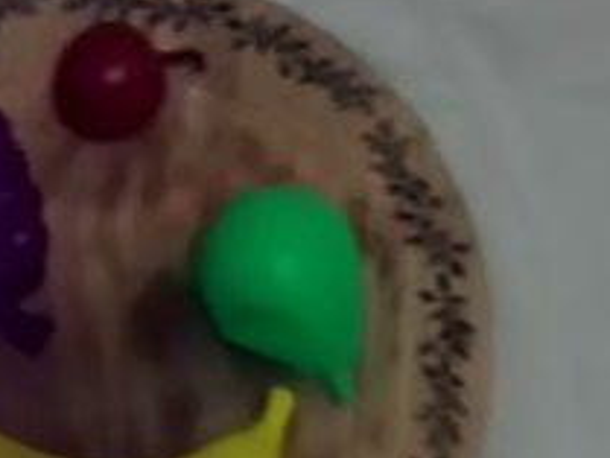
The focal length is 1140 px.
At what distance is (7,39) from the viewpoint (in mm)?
473

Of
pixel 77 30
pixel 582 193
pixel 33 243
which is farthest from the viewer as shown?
pixel 582 193

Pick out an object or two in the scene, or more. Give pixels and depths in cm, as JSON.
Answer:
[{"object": "board", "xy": [410, 430], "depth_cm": 45.7}]

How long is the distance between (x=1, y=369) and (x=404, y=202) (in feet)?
0.609

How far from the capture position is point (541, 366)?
0.491 m

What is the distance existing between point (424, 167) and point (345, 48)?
66mm

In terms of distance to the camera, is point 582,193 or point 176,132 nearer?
point 176,132

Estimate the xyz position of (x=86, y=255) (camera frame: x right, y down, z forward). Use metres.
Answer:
(-0.089, 0.010, 0.457)

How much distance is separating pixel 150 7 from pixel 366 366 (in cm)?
18.3

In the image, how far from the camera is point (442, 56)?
0.532 m

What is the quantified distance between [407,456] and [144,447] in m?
0.106

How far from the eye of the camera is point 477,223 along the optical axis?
1.664 ft

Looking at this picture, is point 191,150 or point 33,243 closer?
point 33,243

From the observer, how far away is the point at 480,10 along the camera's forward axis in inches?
21.47

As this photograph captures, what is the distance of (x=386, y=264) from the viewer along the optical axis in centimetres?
48.2

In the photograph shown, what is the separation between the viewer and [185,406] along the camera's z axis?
44.6cm

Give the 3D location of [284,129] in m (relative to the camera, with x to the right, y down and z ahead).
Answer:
(-0.009, -0.043, 0.495)

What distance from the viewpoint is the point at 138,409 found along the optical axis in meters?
0.441
